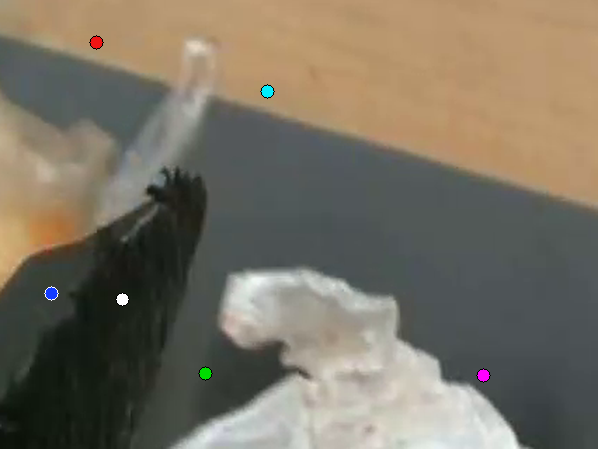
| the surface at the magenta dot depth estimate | 6.8 inches |
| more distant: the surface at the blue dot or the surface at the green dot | the surface at the green dot |
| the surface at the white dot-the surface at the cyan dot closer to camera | the surface at the white dot |
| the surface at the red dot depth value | 10.9 inches |
